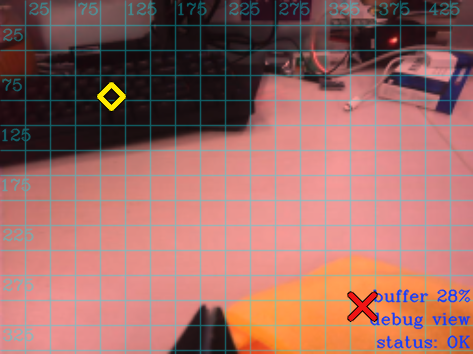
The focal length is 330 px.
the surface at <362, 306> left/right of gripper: Right
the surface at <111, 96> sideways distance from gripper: Left 0.15 meters
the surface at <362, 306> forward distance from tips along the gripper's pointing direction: 0.08 meters
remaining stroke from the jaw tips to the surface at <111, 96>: 0.33 meters
